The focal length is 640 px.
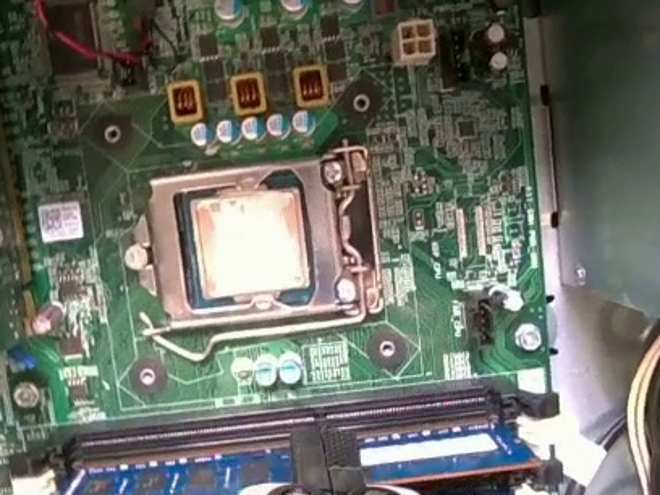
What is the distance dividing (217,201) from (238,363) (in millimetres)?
51

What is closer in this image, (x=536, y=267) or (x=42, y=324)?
(x=42, y=324)

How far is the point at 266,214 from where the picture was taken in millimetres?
188

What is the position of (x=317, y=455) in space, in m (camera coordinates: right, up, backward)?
(-0.004, -0.059, -0.181)

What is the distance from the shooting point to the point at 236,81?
18.1 centimetres

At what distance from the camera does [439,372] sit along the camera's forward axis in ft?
0.661

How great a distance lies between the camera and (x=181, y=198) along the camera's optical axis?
18.6 cm

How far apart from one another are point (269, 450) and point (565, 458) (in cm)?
9.4

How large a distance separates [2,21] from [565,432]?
216 mm

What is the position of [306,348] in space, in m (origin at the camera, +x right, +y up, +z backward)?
(-0.008, -0.031, -0.198)

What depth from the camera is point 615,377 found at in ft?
0.709

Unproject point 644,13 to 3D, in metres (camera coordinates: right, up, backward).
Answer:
(0.071, 0.053, -0.151)

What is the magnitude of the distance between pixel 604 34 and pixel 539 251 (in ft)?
0.210

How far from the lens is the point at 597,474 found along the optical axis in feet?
0.721

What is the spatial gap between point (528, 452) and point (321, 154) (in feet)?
0.331

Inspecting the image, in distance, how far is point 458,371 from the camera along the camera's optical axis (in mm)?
202

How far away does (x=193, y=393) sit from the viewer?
7.72 inches

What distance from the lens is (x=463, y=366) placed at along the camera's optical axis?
202mm

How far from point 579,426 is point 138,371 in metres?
0.144

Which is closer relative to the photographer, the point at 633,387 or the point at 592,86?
the point at 592,86
